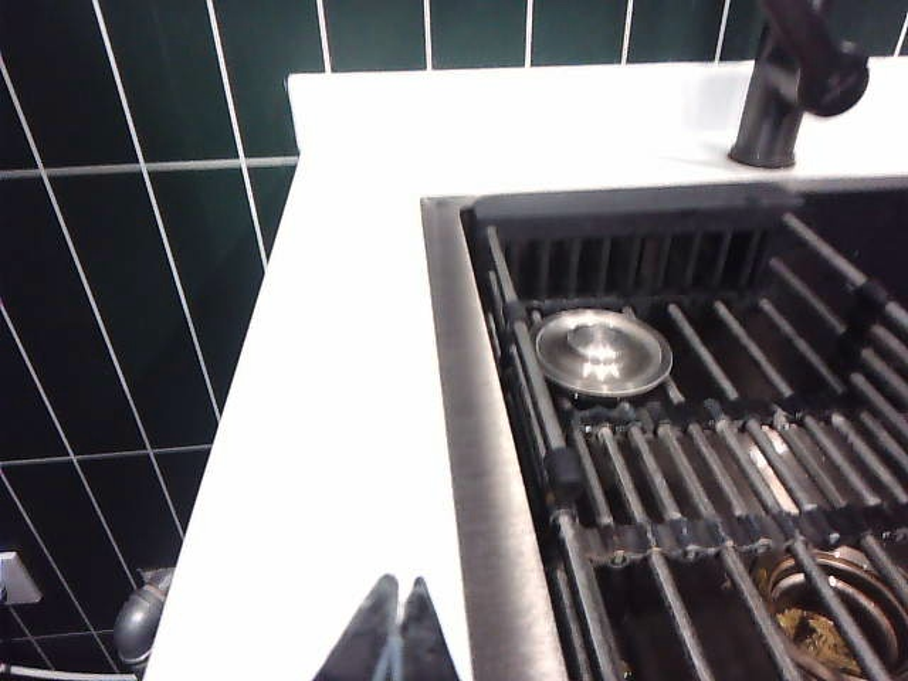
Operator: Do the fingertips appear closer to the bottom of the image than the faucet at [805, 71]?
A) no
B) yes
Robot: B
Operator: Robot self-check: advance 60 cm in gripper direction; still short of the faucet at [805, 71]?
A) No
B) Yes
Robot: A
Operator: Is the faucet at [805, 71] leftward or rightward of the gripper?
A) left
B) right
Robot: B
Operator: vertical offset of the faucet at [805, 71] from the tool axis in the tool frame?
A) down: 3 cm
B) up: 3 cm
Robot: B
